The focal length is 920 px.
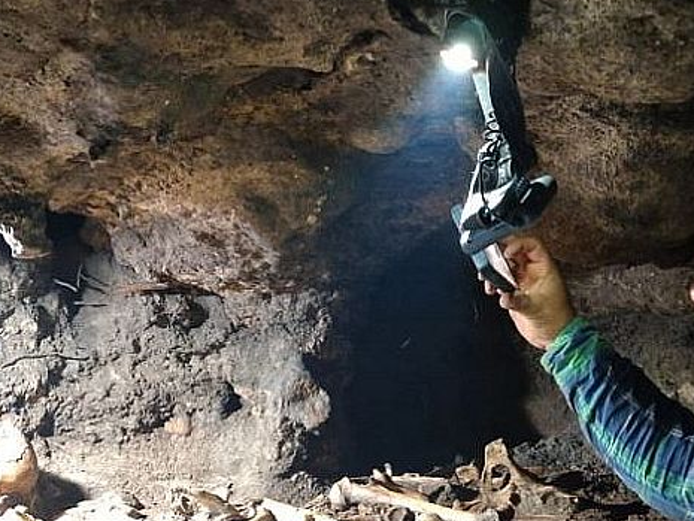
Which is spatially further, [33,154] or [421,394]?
[421,394]

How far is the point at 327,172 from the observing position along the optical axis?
12.5ft

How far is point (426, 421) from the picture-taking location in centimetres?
512

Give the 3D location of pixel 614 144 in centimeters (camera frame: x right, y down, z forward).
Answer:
(88, -38, 307)

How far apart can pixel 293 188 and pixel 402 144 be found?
21.6 inches

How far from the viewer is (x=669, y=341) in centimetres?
451

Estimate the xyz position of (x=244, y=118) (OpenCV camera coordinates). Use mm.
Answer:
(-384, -527, 3426)

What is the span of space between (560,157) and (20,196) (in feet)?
7.19

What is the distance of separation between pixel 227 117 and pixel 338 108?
42cm

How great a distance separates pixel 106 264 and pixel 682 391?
10.2ft

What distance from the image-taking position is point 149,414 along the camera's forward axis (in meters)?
5.02

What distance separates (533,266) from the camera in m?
2.22

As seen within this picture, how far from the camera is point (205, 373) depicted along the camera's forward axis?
5009 mm

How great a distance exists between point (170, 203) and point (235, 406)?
4.62 ft

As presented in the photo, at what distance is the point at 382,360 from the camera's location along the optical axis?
202 inches

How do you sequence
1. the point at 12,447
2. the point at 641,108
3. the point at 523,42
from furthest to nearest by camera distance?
the point at 12,447 > the point at 641,108 > the point at 523,42

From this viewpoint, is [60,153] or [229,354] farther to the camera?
[229,354]

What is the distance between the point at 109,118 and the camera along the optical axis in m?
3.03

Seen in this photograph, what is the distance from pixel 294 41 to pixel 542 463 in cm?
279

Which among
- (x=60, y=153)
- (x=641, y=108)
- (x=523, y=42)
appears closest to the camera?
(x=523, y=42)

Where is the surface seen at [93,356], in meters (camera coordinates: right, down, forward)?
(-1.42, 0.53, 5.09)

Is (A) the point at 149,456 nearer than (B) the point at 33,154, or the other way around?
(B) the point at 33,154

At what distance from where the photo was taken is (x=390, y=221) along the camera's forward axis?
445cm
